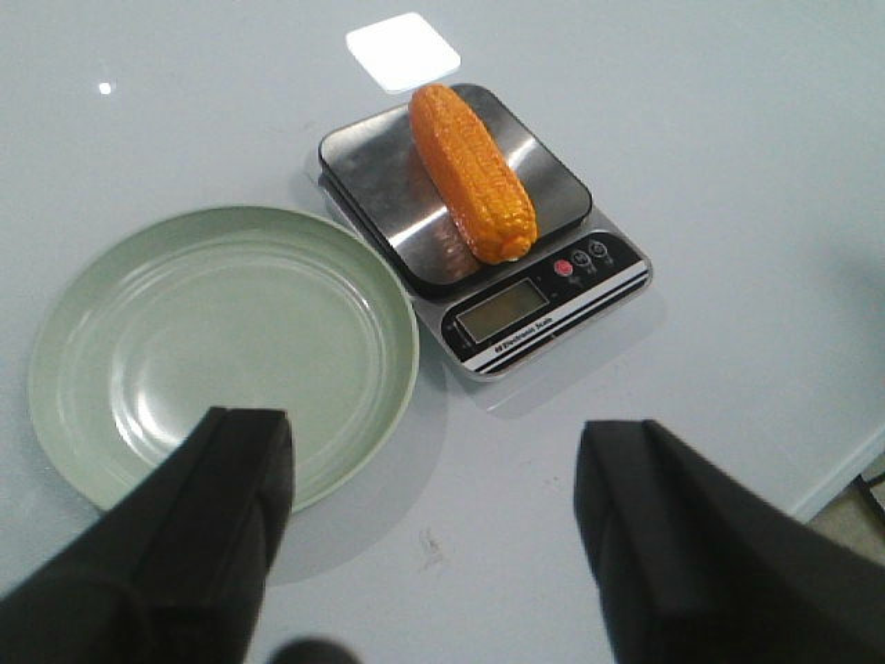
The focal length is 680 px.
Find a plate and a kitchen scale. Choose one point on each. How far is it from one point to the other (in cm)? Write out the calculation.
Plate: pixel (235, 307), depth ≈ 39.6 cm
Kitchen scale: pixel (492, 314), depth ≈ 39.2 cm
Difference across the image ≈ 15.0 cm
Depth difference = 39.6 - 39.2 = 0.4 cm
Total distance = √(difference across the image² + depth difference²) = √(15.0² + 0.4²) = 15.0 cm
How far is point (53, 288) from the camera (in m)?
0.40
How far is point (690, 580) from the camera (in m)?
0.08
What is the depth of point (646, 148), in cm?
51.9
